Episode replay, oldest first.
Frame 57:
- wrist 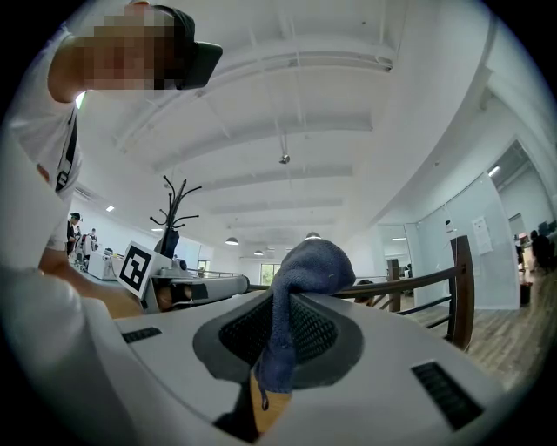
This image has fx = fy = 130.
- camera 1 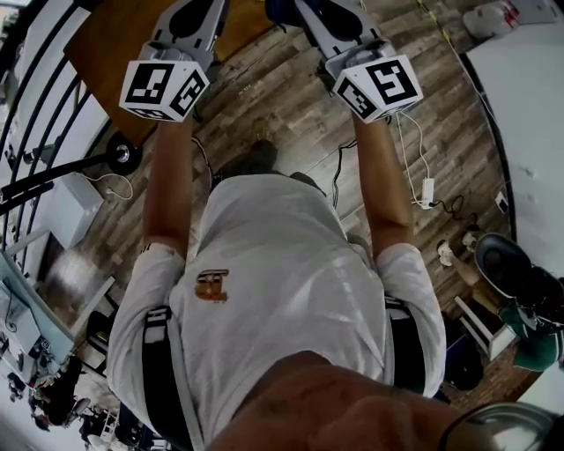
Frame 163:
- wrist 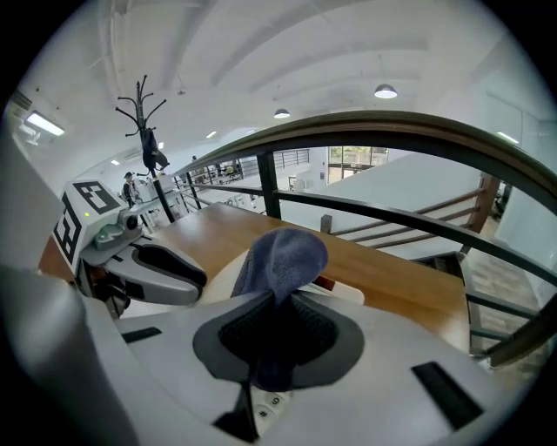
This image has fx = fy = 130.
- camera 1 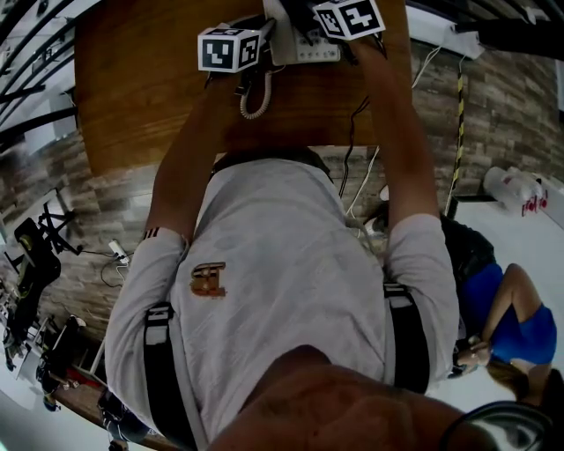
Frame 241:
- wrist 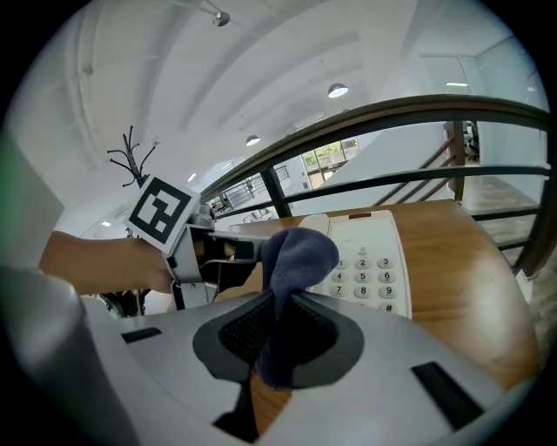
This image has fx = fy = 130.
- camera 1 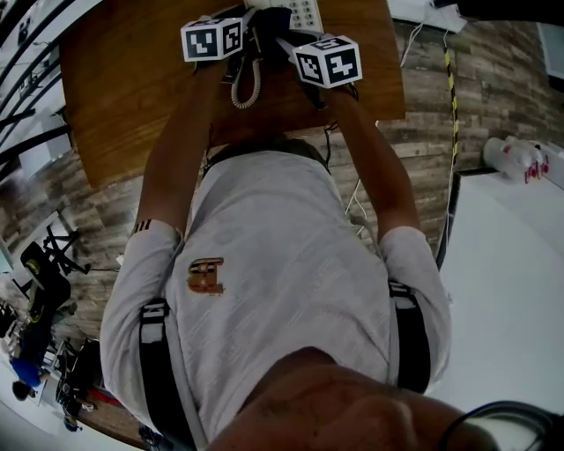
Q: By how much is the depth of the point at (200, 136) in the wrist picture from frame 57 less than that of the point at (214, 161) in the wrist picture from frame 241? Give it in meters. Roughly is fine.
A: 4.1 m
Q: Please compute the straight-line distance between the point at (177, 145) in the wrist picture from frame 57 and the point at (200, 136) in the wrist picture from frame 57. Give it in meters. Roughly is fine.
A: Around 0.9 m
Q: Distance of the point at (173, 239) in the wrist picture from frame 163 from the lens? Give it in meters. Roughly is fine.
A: Around 0.4 m
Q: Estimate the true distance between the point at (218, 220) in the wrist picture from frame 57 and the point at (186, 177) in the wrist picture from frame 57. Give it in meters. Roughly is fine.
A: Around 3.2 m
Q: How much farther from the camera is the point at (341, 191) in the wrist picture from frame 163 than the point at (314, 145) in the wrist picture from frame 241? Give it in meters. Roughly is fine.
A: 1.7 m
